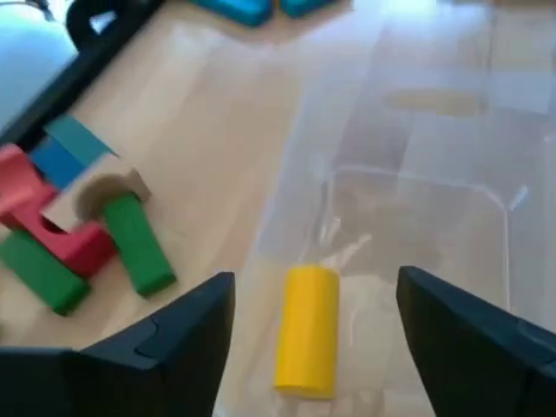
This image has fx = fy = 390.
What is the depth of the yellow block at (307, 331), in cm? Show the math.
True span ≈ 6.4 cm
Edges: (303, 396), (312, 265)
Span in the image = √((312 − 303)² + (396 − 265)²) = 131 px
Depth = focal length × true span / span in the image = 390 × 6.4 / 131 = 19.1 cm
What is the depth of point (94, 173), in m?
0.263
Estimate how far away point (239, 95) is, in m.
0.335
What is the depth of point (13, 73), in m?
0.398
